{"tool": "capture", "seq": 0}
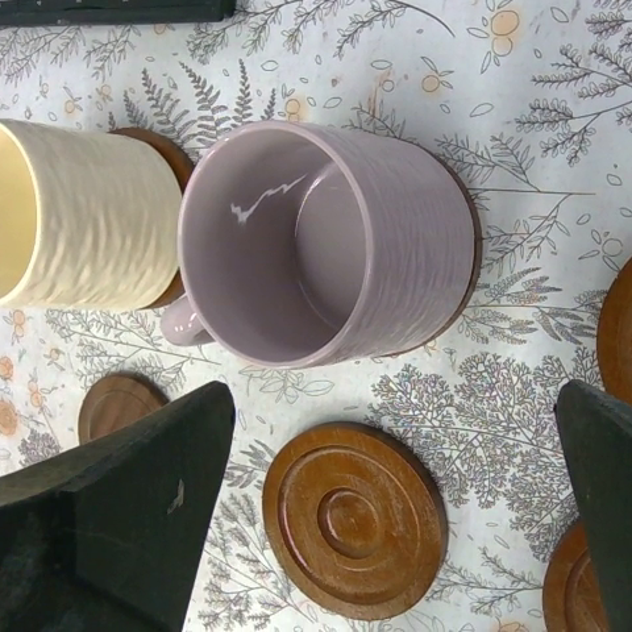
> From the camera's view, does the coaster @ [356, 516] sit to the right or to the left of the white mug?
right
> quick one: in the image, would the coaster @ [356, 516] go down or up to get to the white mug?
up
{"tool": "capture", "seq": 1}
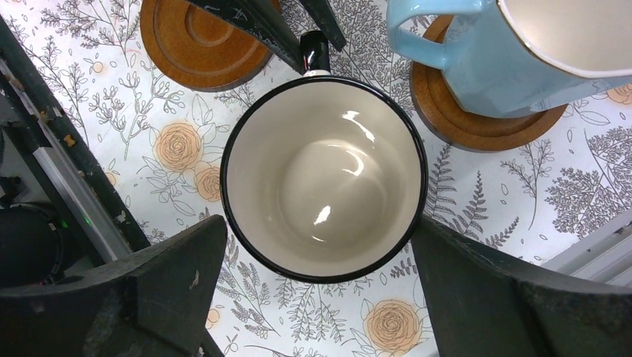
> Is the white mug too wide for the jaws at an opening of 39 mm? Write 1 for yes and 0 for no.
1
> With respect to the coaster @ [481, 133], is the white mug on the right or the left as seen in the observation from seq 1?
left
